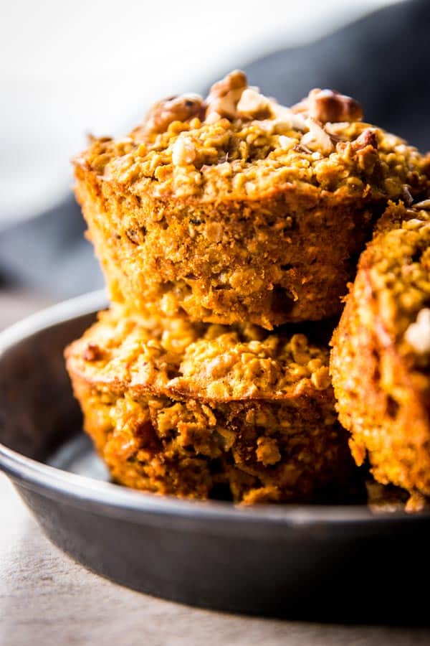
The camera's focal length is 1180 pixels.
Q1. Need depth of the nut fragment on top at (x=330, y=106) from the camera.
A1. roughly 24.1 cm

